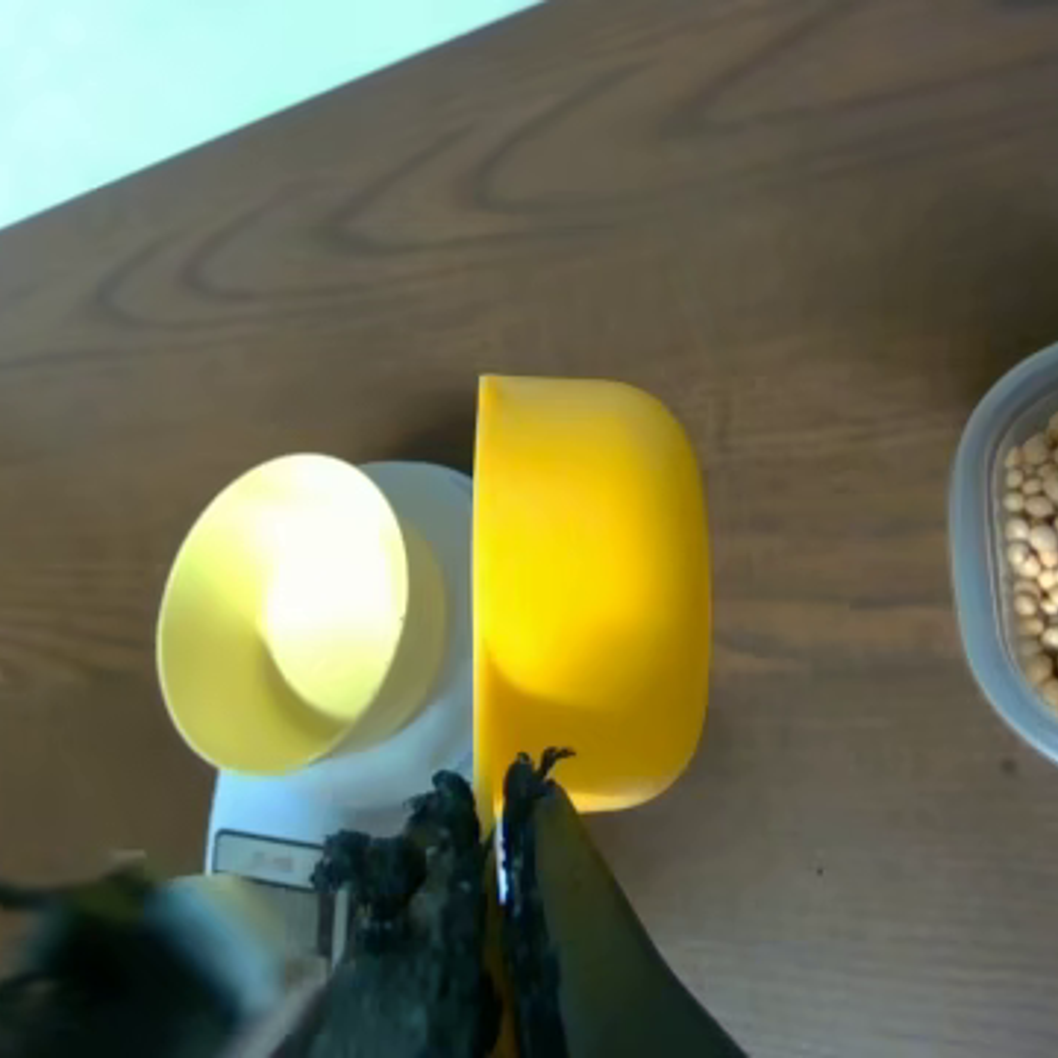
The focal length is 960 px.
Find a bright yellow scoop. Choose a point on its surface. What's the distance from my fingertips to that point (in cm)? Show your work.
Where the fingertips would meet: at (462, 874), depth ≈ 9.5 cm
Bright yellow scoop: at (586, 480), depth ≈ 11.4 cm
Forward = object depth - fingertip depth = 11.4 - 9.5 = 1.9 cm
Right of the fingertips ≈ 1.5 cm
Down from the fingertips ≈ -4.0 cm
Distance = sqrt(forward^2 + right^2 + down^2) = sqrt(1.9^2 + 1.5^2 + (-4.0)^2) = 4.7 cm
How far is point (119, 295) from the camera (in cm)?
61.5
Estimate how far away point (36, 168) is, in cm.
65.9
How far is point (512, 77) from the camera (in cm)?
48.5
